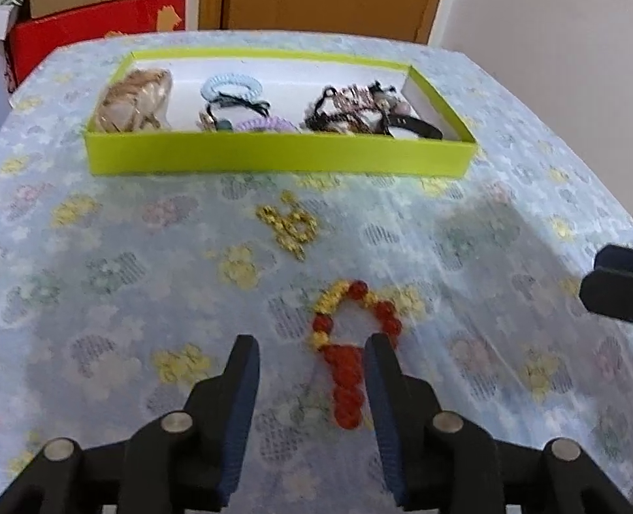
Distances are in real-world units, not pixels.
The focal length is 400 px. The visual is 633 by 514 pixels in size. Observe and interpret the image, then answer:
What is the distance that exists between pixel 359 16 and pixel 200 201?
1.20m

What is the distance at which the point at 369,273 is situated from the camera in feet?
0.72

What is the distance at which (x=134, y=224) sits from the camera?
0.705ft

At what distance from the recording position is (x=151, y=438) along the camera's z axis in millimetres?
70

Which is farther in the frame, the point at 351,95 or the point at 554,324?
the point at 351,95

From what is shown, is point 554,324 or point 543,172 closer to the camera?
point 554,324

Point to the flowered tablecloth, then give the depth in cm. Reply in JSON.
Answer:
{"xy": [67, 289], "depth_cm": 18.0}

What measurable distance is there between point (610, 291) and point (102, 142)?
280 millimetres

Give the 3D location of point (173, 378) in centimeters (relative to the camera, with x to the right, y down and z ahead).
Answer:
(-6.2, 5.3, 16.2)

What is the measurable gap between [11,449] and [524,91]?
1.52 m

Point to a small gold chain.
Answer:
[291,223]

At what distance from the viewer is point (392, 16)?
47.87 inches

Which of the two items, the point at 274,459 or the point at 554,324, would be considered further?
the point at 554,324

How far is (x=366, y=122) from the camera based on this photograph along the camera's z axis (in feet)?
1.07

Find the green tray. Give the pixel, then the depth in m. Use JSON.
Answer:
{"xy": [276, 158], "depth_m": 0.256}

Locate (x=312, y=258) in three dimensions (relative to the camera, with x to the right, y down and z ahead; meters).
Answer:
(-0.002, 0.001, 0.221)

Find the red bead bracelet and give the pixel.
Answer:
(354, 349)

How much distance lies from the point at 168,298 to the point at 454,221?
188 millimetres

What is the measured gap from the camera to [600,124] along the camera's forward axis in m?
0.97

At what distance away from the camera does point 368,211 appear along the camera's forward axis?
0.26 m

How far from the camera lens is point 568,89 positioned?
1027mm
